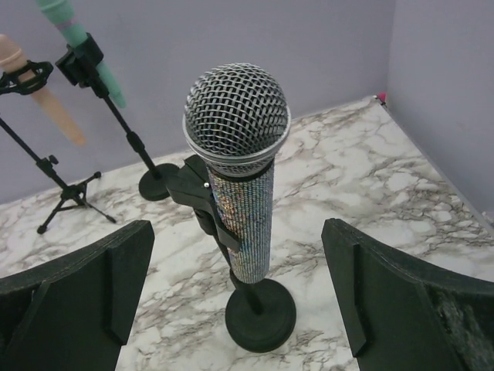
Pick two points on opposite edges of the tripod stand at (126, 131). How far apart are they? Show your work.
Physical size ≈ 33.0 cm
Edges: (72, 48), (168, 195)
Size in pixels = √((168 − 72)² + (195 − 48)²) = 176 px
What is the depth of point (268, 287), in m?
0.48
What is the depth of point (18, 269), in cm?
64.4
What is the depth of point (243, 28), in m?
0.61
